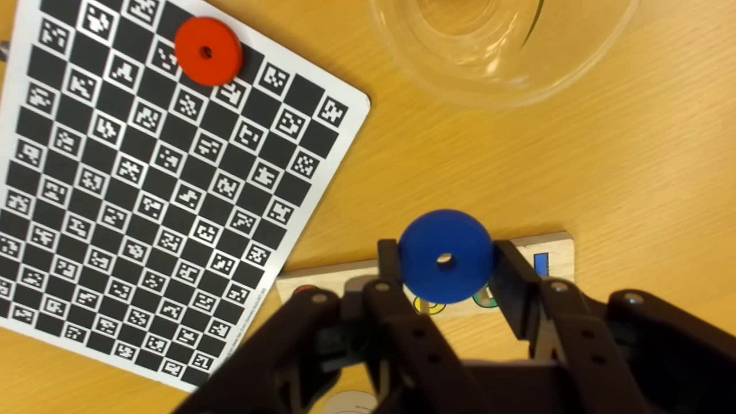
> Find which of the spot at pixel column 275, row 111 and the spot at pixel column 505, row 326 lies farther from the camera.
the spot at pixel column 505, row 326
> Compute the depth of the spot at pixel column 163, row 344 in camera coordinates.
around 0.348 metres
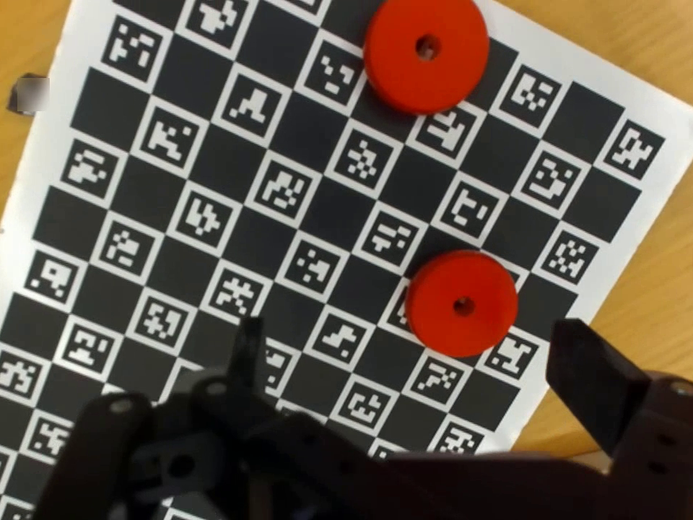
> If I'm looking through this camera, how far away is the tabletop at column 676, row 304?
around 0.203 metres
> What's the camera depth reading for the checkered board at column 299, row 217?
around 0.178 metres
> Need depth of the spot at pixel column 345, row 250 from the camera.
around 0.182 metres
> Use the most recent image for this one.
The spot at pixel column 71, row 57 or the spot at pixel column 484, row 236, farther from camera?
the spot at pixel column 484, row 236
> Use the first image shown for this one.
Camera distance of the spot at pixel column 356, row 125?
around 0.269 metres
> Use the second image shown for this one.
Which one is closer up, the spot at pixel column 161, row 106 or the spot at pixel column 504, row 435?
the spot at pixel column 161, row 106
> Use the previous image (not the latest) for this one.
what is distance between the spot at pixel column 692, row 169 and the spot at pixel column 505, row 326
around 0.169 metres
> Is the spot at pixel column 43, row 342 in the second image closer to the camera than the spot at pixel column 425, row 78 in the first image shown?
yes
